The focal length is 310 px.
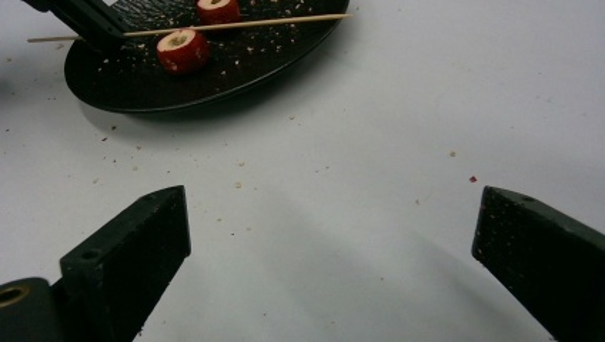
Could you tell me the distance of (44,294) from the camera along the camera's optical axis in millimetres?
51

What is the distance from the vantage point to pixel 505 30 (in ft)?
0.621

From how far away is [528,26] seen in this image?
0.188 meters

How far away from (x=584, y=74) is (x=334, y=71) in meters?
0.130

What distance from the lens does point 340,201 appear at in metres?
0.139

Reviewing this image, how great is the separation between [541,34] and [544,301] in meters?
0.180

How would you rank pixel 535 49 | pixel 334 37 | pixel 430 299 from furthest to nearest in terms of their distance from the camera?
pixel 334 37 → pixel 535 49 → pixel 430 299

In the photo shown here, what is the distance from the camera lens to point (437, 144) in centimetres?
14.8

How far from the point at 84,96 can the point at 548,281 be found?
0.763 ft

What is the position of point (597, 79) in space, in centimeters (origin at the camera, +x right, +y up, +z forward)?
(14.7, 4.6, 15.4)

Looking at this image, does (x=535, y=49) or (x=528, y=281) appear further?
(x=535, y=49)

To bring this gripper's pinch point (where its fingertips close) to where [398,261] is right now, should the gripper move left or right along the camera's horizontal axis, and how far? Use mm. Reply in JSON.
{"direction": "right", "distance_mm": 28}

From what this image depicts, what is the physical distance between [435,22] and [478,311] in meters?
0.183

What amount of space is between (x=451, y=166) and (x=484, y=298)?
0.188ft

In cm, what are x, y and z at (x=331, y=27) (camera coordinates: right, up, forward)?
(1.8, 8.5, 18.3)

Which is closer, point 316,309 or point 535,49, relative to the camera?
point 316,309

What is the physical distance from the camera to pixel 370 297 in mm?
113

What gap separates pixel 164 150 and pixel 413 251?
0.467 feet

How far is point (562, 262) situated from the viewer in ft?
0.208

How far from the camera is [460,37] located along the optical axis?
0.193m

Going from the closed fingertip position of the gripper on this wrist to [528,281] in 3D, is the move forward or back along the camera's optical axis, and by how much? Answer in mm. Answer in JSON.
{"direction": "back", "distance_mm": 40}

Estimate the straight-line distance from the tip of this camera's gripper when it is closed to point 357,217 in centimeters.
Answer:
2.9

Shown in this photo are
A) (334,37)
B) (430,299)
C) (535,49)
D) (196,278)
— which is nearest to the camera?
(430,299)

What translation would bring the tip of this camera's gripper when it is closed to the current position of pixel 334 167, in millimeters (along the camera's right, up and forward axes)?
(7, 8, 38)

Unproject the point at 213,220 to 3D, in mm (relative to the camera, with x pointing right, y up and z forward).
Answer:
(-41, -23, 145)

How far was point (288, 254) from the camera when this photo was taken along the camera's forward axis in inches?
5.05
